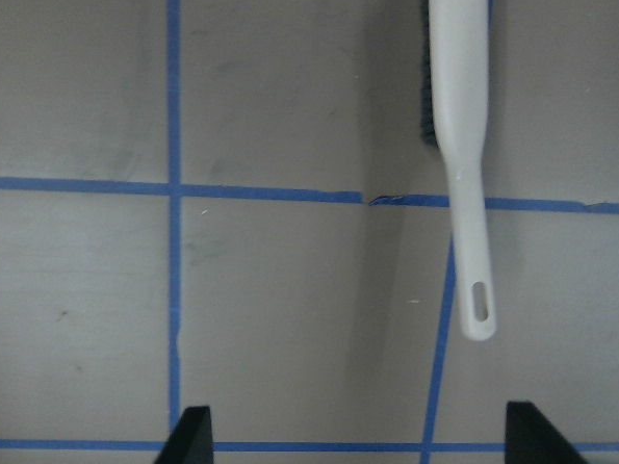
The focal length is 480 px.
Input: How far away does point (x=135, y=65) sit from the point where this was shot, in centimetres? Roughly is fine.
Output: 35 centimetres.
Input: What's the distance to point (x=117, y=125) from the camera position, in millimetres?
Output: Maybe 355 millimetres.
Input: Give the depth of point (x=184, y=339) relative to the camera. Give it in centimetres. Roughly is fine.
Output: It's roughly 40 centimetres from the lens.
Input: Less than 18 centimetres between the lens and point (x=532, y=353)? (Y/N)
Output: N
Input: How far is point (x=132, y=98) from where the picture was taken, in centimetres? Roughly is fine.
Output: About 35 centimetres.
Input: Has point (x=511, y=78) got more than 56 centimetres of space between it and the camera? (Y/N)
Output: N
